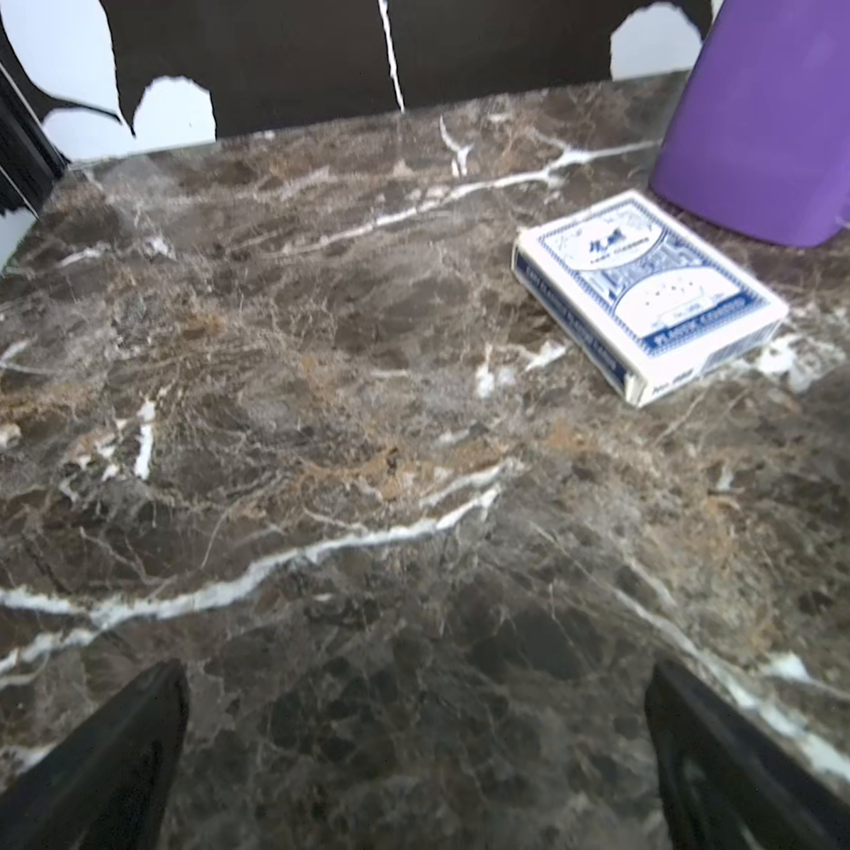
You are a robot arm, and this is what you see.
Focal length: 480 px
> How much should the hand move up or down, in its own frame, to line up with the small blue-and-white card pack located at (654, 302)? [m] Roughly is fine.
Move the gripper 0.04 m up.
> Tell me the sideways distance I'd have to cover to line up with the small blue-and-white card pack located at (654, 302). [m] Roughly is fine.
0.10 m to the right, roughly.
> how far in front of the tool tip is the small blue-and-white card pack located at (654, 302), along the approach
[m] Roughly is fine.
0.13 m in the pointing direction.
